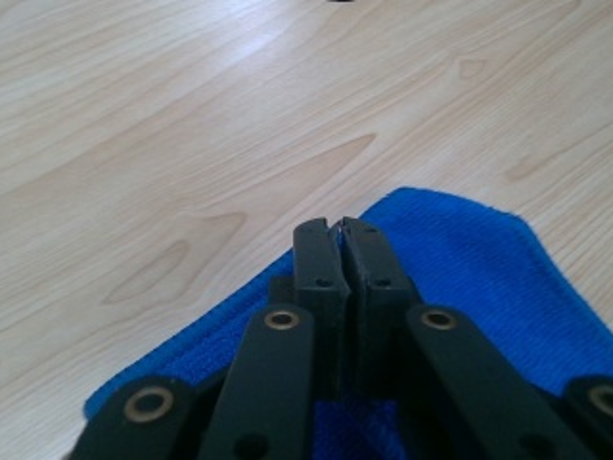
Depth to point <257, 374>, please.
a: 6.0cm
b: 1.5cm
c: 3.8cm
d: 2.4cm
a
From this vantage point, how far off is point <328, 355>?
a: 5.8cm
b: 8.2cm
b
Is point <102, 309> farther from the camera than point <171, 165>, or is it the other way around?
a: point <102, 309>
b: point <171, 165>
b
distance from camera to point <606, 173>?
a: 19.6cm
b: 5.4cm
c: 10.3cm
a
